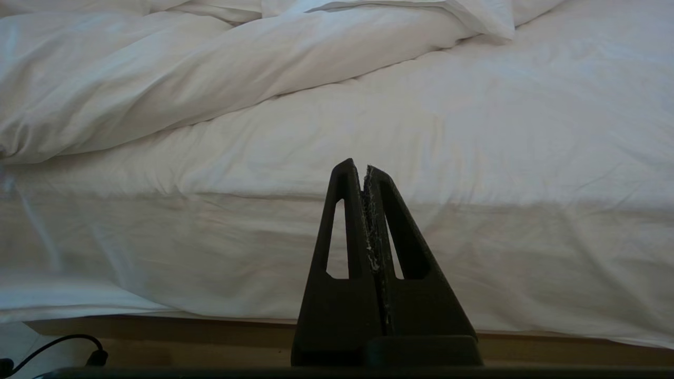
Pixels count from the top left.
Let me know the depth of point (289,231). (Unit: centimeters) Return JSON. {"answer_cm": 39.1}
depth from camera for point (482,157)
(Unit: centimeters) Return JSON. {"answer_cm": 37.8}
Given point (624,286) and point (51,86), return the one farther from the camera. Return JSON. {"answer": "point (624,286)"}
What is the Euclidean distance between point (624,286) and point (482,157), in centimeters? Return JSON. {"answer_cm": 23.7}
